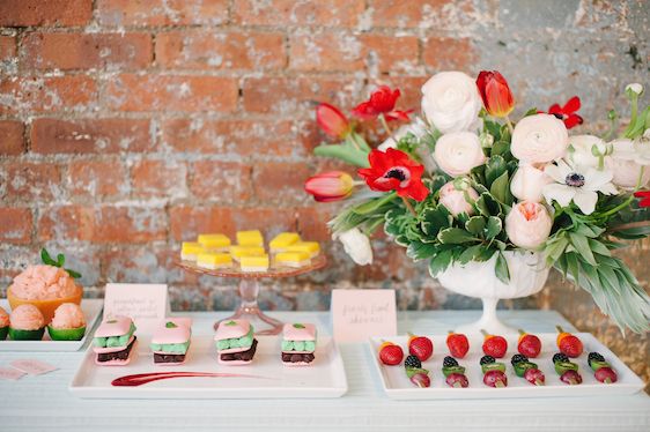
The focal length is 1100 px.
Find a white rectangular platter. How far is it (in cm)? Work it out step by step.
Position in the image: (220, 386)
Opposite edges: (72, 381), (345, 372)
Apparent size = √((345 − 72)² + (381 − 372)²) = 273 px
Actual size ≈ 37.2 cm
Depth = focal length × actual size ÷ apparent size = 1100 × 37.2 ÷ 273 = 149.9 cm
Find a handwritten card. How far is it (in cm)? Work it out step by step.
Position in the image: (363, 314)
Opposite edges: (332, 317), (396, 312)
Apparent size = √((396 − 332)² + (317 − 312)²) = 64 px
Actual size ≈ 9.6 cm
Depth = focal length × actual size ÷ apparent size = 1100 × 9.6 ÷ 64 = 165.0 cm
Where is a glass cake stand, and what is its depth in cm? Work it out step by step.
Position in the image: (253, 290)
Opposite edges: (178, 266), (324, 266)
Apparent size = 324 − 178 = 146 px
Actual size ≈ 22.7 cm
Depth = focal length × actual size ÷ apparent size = 1100 × 22.7 ÷ 146 = 171.0 cm
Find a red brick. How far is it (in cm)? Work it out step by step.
Position in the image: (171, 92)
Opposite edges: (106, 92), (237, 94)
Apparent size = √((237 − 106)² + (94 − 92)²) = 131 px
Actual size ≈ 20.9 cm
Depth = focal length × actual size ÷ apparent size = 1100 × 20.9 ÷ 131 = 175.5 cm
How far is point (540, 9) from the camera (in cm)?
177.8
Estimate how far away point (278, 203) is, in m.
1.803
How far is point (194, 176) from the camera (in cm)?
178.5
